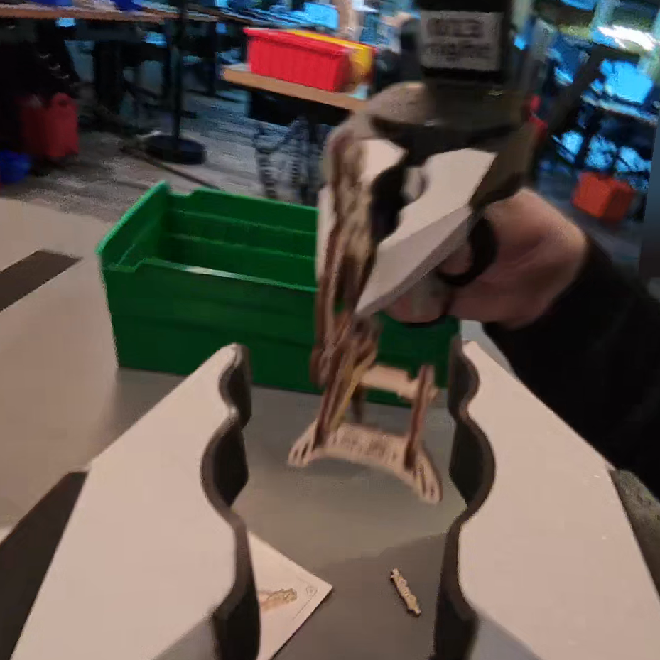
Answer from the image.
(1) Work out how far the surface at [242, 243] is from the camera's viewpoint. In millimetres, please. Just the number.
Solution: 638
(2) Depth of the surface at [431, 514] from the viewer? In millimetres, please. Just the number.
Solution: 388
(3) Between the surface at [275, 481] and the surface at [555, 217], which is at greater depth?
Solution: surface at [275, 481]
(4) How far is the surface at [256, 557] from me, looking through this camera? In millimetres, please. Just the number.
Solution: 330
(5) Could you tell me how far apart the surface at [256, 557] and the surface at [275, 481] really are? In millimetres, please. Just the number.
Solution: 69
